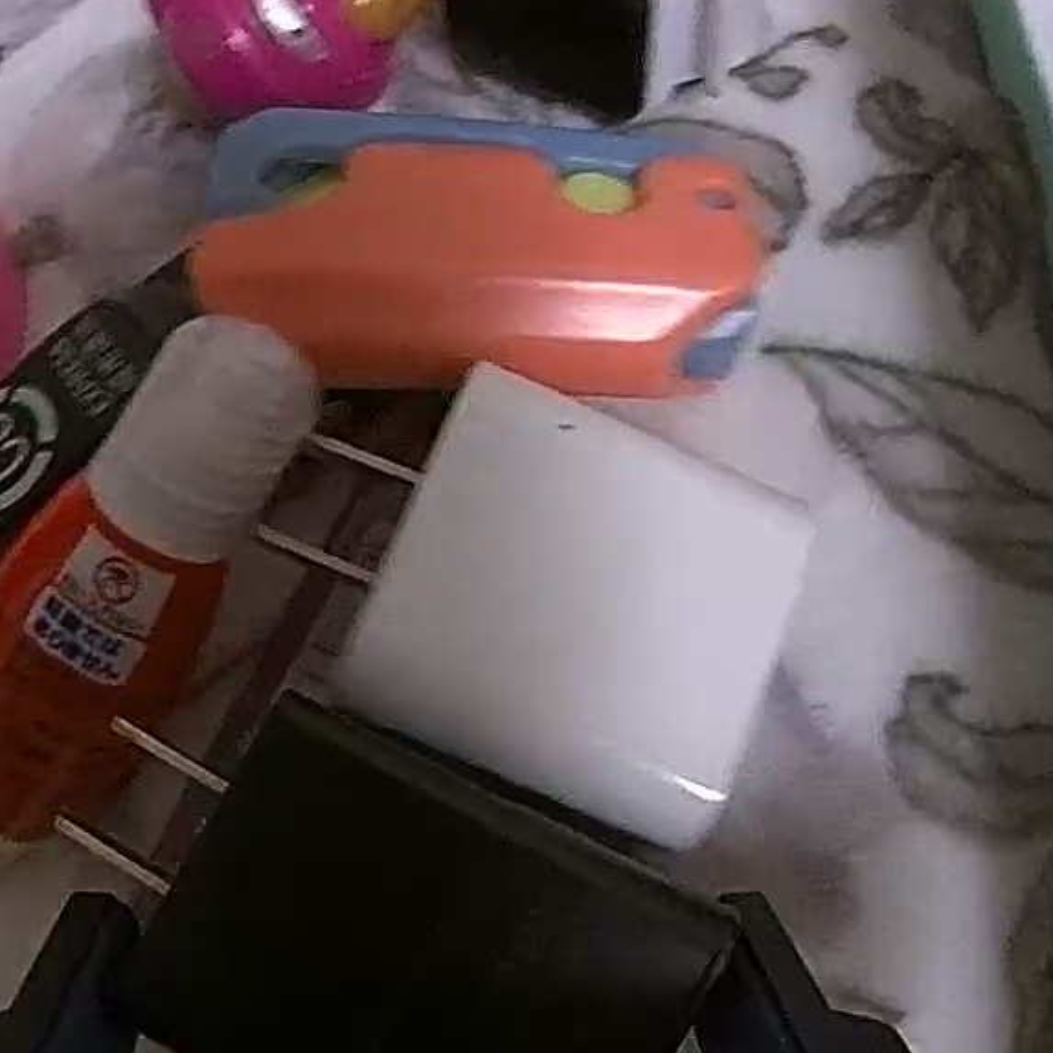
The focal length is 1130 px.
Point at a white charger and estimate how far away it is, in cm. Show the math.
Pixel: (576, 616)
Endpoints: (399, 528), (766, 688)
Size in pixels = sqrt((766 - 399)^2 + (688 - 528)^2) = 400 px
Physical size: about 4.1 cm
Depth = focal length * physical size / size in pixels = 1130 * 4.1 / 400 = 11.6 cm
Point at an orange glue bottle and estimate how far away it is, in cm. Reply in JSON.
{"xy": [83, 634], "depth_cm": 12.4}
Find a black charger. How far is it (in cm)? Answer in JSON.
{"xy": [429, 945], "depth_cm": 10.0}
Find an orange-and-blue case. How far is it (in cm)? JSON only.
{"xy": [465, 261], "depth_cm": 12.2}
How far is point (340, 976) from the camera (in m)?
0.101
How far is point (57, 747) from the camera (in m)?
0.131
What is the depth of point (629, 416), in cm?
14.8
